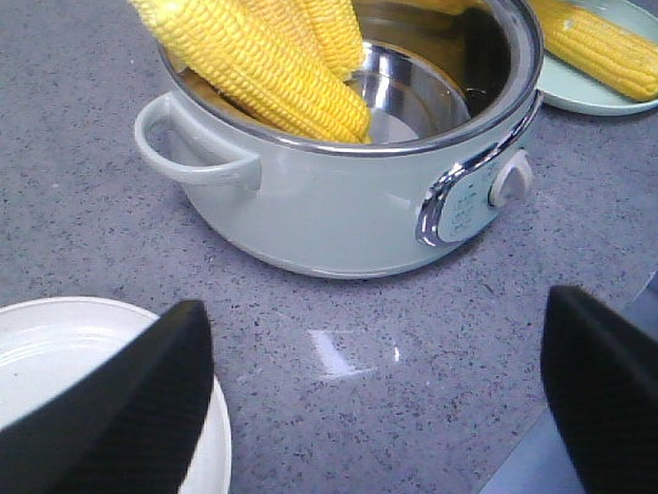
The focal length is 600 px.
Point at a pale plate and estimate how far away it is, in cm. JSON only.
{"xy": [55, 340], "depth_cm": 35.1}
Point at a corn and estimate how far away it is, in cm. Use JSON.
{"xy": [228, 45], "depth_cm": 32.1}
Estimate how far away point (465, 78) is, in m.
0.447
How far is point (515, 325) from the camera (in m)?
0.399
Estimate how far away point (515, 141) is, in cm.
34.5
